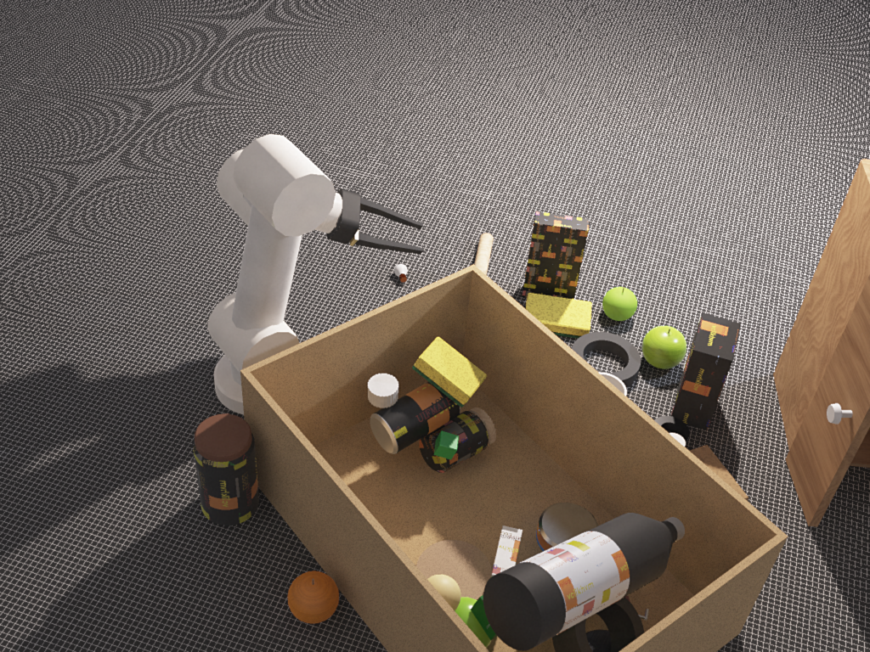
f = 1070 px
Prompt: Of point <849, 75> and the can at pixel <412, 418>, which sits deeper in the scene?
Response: point <849, 75>

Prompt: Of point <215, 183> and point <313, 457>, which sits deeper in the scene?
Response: point <215, 183>

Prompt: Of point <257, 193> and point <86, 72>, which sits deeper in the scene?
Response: point <86, 72>

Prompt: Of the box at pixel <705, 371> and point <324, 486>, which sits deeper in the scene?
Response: the box at pixel <705, 371>

